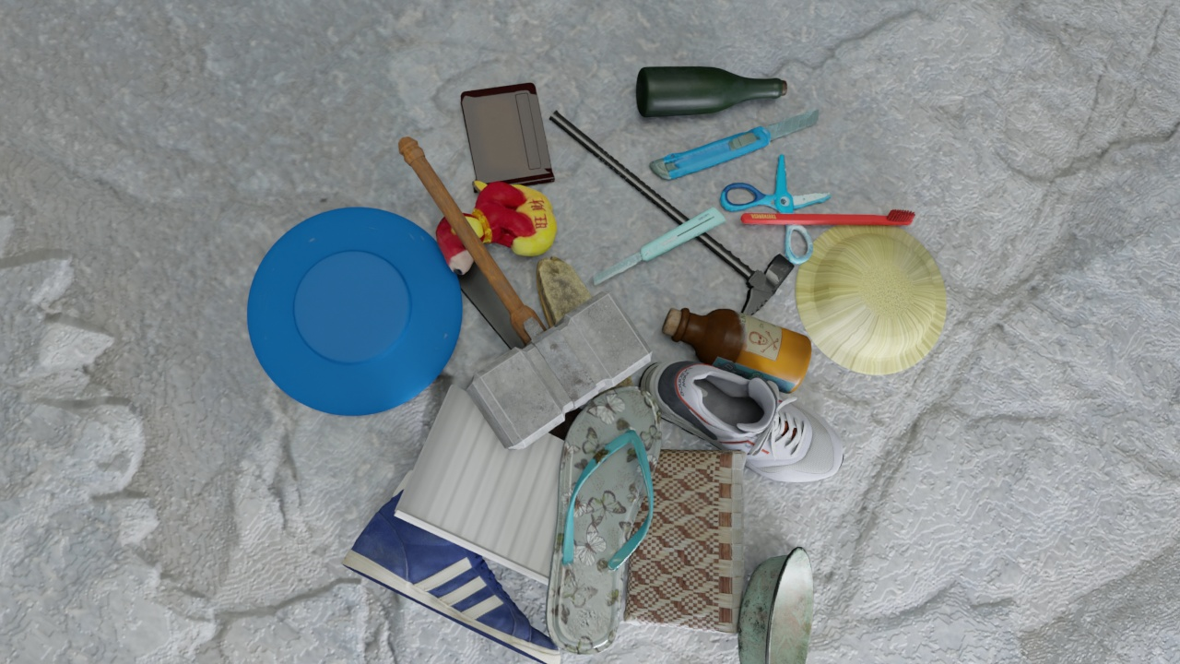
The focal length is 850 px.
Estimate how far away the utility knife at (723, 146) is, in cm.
98.9
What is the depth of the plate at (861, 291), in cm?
96.8
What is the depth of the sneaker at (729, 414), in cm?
87.9
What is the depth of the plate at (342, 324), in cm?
88.6
